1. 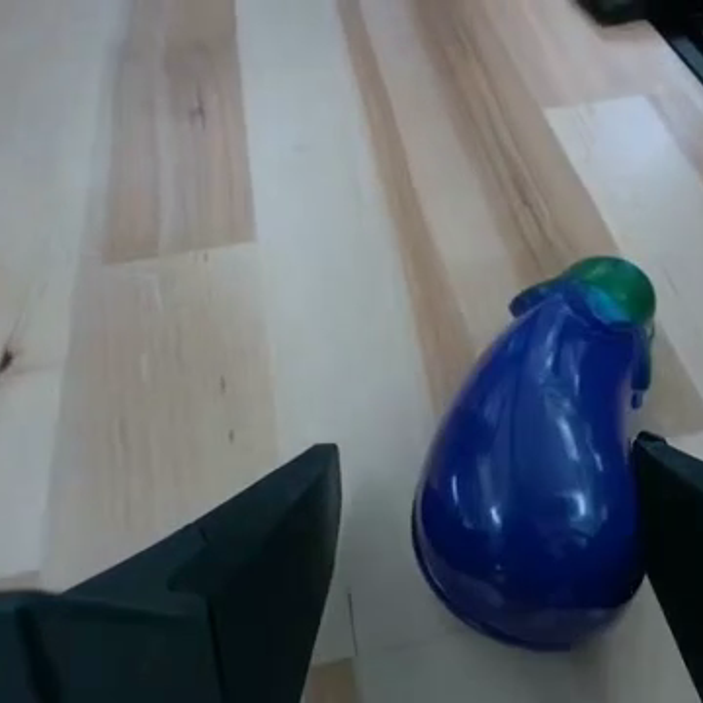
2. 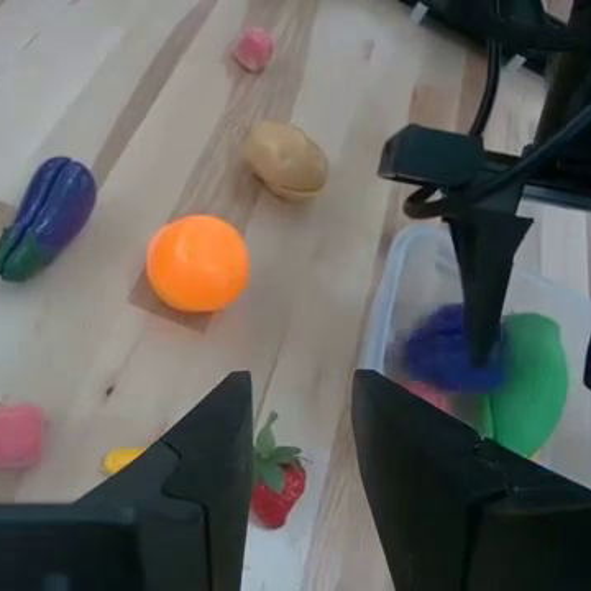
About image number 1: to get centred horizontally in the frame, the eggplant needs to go left.
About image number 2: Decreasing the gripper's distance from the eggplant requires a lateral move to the left.
